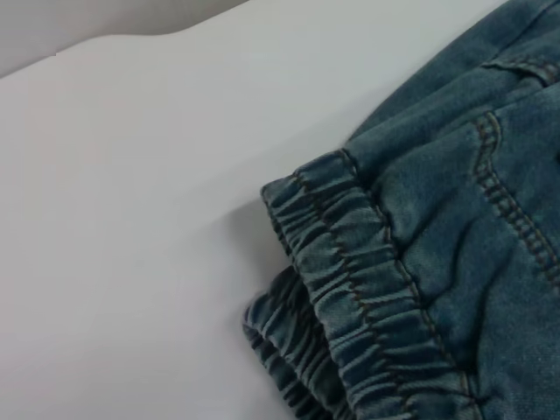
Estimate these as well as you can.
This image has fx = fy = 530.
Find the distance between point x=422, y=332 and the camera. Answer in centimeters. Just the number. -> 19.5
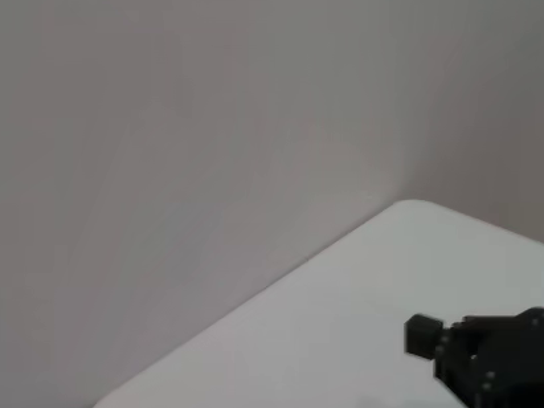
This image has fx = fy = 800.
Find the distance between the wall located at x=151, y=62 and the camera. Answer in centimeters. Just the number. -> 46.1
